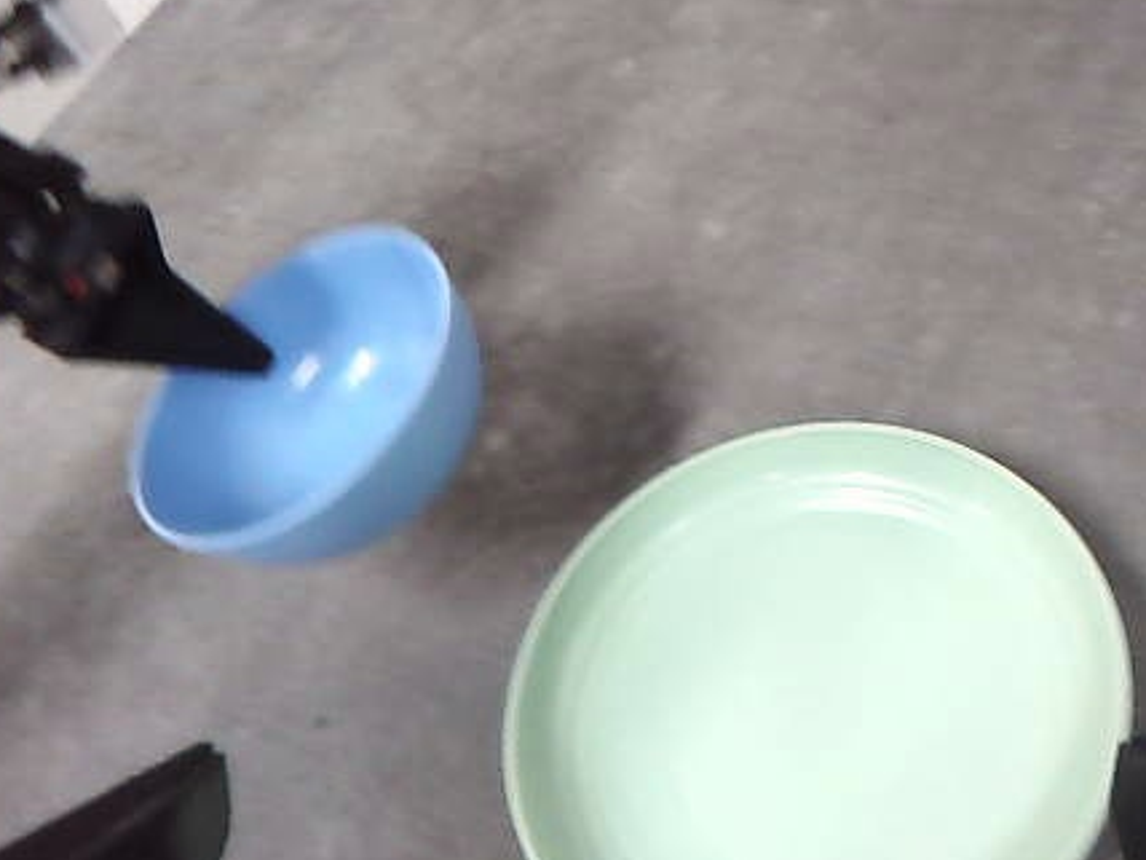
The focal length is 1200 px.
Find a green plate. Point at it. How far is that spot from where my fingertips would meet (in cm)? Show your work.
Where the fingertips would meet: at (678, 779), depth ≈ 12.3 cm
Green plate: at (817, 713), depth ≈ 39.8 cm
Ahead = object depth - fingertip depth = 39.8 - 12.3 = 27.5 cm
Right of the fingertips ≈ 4.8 cm
Down from the fingertips ≈ 4.4 cm
Distance = sqrt(ahead^2 + right^2 + down^2) = sqrt(27.5^2 + 4.8^2 + 4.4^2) = 28.3 cm
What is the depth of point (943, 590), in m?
0.407
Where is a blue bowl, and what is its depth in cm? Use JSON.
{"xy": [293, 464], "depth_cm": 47.4}
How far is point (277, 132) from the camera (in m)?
0.702
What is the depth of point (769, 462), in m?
0.444
